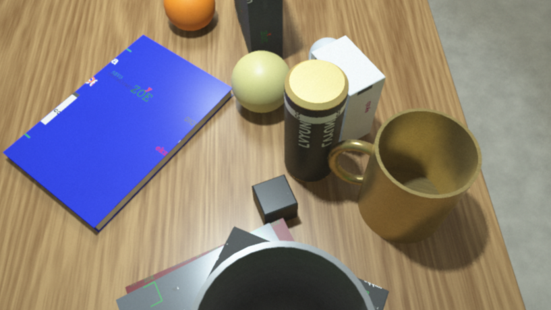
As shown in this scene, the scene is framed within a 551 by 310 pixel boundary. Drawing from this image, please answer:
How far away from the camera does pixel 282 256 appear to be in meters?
0.241

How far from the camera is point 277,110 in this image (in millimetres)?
529

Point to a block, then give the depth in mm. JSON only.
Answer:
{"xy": [275, 200], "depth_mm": 434}

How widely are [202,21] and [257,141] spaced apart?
6.84 inches

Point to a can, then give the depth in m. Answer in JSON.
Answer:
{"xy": [313, 117], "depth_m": 0.378}

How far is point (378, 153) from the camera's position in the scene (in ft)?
1.245

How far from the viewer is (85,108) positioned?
0.517 m

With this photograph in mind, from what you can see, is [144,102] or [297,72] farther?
[144,102]

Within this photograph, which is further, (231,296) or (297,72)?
(297,72)

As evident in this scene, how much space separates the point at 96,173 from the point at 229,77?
0.620ft

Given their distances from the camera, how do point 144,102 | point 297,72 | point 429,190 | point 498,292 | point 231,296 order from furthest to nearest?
point 144,102 > point 429,190 > point 498,292 > point 297,72 > point 231,296

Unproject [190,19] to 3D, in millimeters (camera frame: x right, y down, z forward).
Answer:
(-102, -163, 557)

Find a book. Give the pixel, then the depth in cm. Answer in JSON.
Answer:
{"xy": [119, 130], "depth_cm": 50.1}

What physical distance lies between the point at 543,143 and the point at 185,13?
1.330 meters

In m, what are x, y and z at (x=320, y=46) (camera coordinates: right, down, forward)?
(0.051, -0.122, 0.522)

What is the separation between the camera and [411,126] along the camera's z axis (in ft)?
1.379

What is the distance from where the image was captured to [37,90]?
54.9cm

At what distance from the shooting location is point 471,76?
1.611 m

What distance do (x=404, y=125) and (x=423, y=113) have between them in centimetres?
2.2

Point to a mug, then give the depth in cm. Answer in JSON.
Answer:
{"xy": [417, 164], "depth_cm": 47.2}

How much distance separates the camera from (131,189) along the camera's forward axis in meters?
0.465
